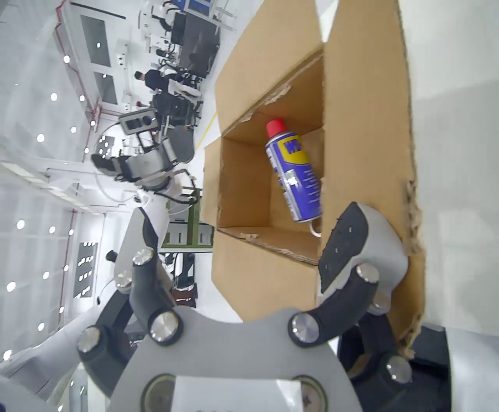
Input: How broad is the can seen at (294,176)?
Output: 2.4 in
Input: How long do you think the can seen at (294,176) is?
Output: 7.7 in
